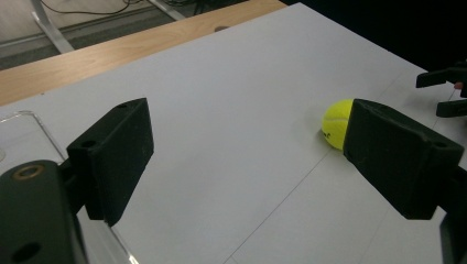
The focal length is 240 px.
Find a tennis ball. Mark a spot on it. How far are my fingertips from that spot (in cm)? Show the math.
Where the fingertips would meet: at (243, 121), depth ≈ 10.8 cm
Tennis ball: at (336, 117), depth ≈ 29.0 cm
Forward = object depth - fingertip depth = 29.0 - 10.8 = 18.2 cm
Right of the fingertips ≈ 12.1 cm
Down from the fingertips ≈ -1.4 cm
Total distance = √(forward² + right² + down²) = √(18.2² + 12.1² + (-1.4)²) = 21.9 cm
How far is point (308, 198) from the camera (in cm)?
26.9
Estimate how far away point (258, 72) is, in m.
0.40
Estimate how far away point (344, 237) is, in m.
0.25
